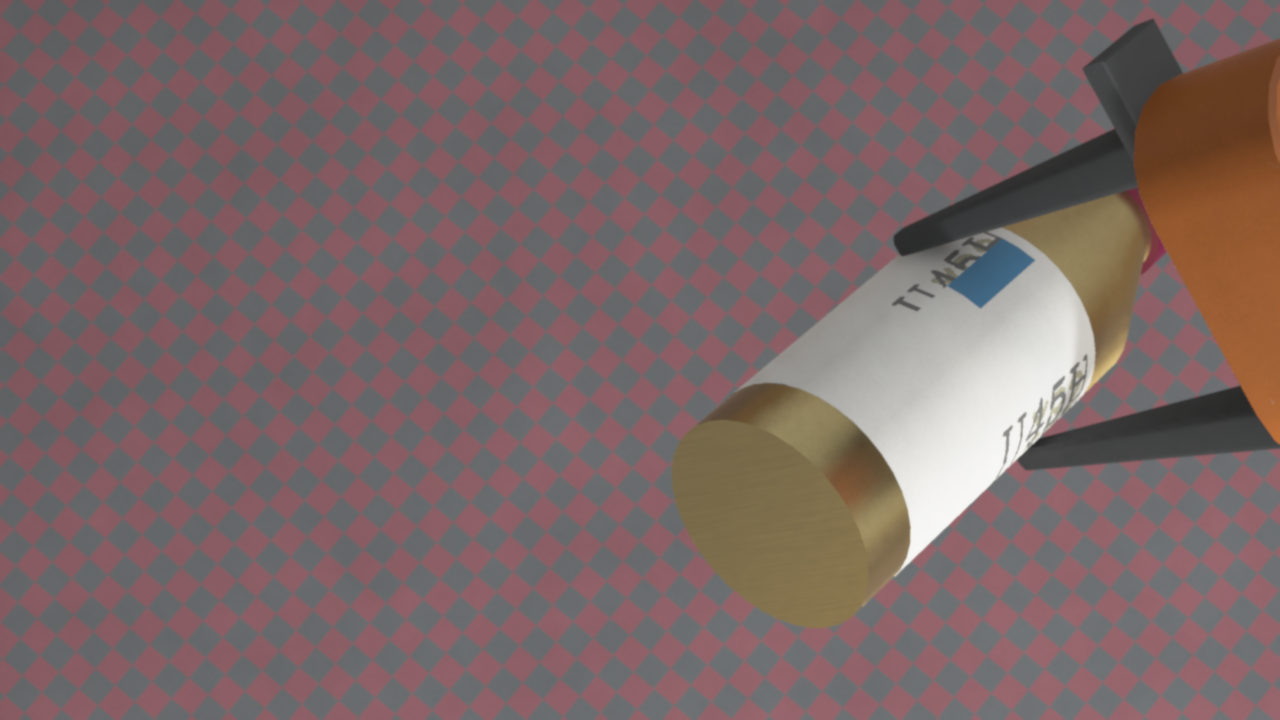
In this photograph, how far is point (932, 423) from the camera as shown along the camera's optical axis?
1.801ft

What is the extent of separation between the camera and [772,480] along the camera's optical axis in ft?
1.779

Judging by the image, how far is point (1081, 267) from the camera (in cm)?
58.5

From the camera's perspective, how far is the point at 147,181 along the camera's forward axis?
3.056ft

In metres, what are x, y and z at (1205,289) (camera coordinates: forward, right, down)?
(0.510, 0.109, -0.014)

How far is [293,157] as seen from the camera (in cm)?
93.1

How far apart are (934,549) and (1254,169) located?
42.9cm

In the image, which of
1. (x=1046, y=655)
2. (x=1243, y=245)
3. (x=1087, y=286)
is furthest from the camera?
(x=1046, y=655)

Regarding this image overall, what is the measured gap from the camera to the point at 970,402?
556mm

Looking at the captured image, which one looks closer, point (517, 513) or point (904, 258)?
point (904, 258)

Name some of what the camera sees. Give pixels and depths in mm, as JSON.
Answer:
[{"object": "bottle", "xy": [907, 406], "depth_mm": 547}]

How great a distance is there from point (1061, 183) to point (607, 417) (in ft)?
1.285

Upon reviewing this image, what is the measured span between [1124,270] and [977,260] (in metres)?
0.041

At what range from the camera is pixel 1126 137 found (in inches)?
20.41

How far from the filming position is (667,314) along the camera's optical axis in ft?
3.018

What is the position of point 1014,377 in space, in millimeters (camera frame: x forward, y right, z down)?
(566, 80, 4)

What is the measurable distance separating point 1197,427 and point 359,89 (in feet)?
1.489

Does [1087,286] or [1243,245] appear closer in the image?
[1243,245]
